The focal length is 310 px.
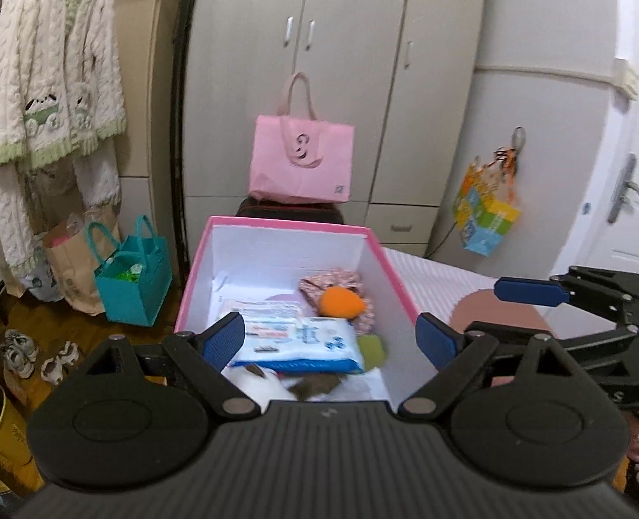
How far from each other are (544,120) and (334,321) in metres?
0.88

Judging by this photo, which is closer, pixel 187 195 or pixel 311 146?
pixel 311 146

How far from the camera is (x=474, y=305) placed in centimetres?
46.7

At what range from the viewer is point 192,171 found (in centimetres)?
96.0

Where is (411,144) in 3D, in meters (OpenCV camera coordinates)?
(0.346, -0.432, 1.076)

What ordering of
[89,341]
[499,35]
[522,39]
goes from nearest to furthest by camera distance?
[522,39], [499,35], [89,341]

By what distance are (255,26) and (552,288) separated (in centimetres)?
100.0

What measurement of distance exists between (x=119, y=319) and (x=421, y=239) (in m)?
1.26

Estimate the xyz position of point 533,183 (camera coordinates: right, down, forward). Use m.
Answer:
(0.639, -0.220, 0.741)

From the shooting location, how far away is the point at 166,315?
44.64 inches

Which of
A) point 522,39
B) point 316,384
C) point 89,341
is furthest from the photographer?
point 89,341

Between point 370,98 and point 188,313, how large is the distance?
96.7cm

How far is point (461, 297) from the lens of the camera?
18.93 inches

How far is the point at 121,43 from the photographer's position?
716mm

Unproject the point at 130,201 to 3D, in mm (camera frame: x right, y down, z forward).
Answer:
(-769, -227, 1067)

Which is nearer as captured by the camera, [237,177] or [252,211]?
[252,211]

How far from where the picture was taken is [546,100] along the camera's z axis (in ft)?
2.11

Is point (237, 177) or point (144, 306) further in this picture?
point (237, 177)

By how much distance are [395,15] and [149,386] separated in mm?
1154

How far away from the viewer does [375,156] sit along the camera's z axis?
107.4 cm

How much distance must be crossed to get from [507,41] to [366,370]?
119.1 cm

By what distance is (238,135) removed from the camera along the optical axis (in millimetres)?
928

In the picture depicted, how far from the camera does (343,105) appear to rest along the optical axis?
37.10 inches
